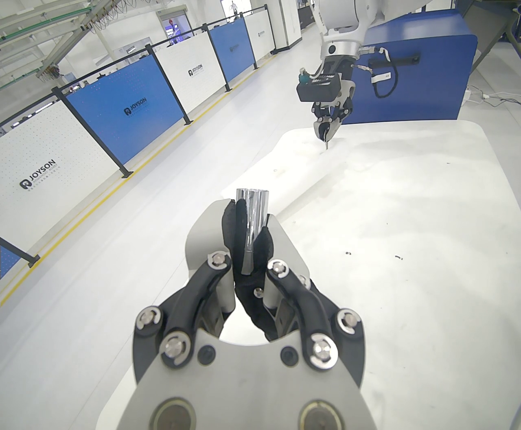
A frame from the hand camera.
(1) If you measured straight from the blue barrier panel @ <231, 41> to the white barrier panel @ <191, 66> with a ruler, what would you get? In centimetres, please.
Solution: roughly 134.5cm
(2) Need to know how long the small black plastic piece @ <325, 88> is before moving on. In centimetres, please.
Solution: roughly 7.3cm
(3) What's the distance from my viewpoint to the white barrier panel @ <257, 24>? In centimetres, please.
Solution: roughly 433.6cm
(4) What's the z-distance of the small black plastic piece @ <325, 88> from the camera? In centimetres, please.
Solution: roughly 30.7cm
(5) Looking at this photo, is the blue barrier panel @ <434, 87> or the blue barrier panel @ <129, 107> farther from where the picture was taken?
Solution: the blue barrier panel @ <129, 107>
